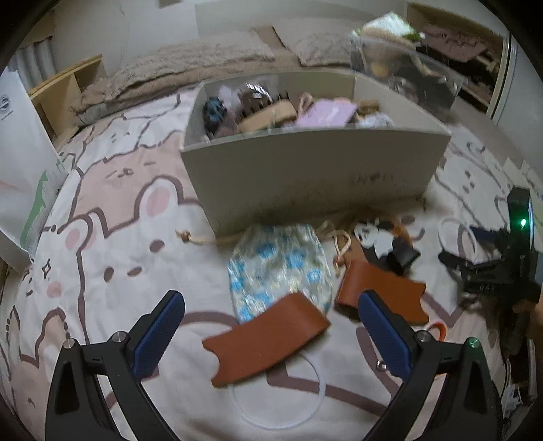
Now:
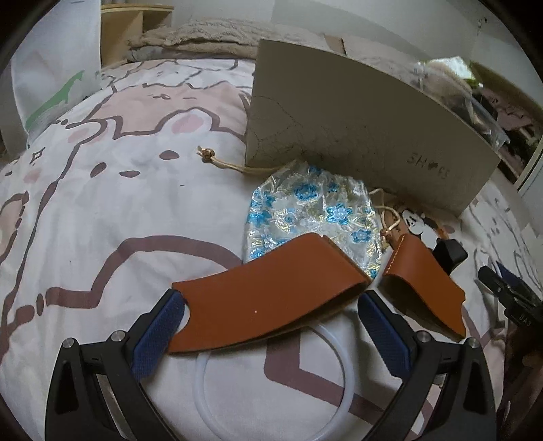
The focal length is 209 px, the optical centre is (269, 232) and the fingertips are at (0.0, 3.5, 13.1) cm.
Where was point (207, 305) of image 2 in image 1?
[227, 353]
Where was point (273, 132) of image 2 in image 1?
[227, 211]
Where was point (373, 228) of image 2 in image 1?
[323, 265]
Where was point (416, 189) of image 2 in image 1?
[366, 197]
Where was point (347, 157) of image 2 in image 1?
[291, 204]
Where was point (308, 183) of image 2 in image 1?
[266, 243]
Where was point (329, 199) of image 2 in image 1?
[285, 249]
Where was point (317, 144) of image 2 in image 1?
[263, 205]
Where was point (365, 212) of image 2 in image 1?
[315, 254]
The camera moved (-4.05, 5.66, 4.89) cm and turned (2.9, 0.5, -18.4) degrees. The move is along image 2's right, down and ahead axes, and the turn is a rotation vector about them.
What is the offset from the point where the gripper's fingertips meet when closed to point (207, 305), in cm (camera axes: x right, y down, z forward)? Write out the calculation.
Same point in image 1: (227, 353)
Lens distortion: too large to triangulate
Estimated depth ≈ 9.8 cm
Right of the camera ≈ -3.1 cm
Down from the camera ≈ 3.7 cm
From the fingertips = (right, down, depth) − fingertips = (-3.1, 3.7, 9.8) − (0.0, 3.5, 13.1) = (-3.1, 0.2, -3.3) cm
Between the fingers? maybe
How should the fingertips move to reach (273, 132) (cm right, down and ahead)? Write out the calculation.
Same point in image 1: (227, 211)
Lens distortion: too large to triangulate
Estimated depth ≈ 15.5 cm
Right of the camera ≈ 0.3 cm
Down from the camera ≈ -8.1 cm
From the fingertips = (right, down, depth) − fingertips = (0.3, -8.1, 15.5) − (0.0, 3.5, 13.1) = (0.3, -11.6, 2.4) cm
Between the fingers? no
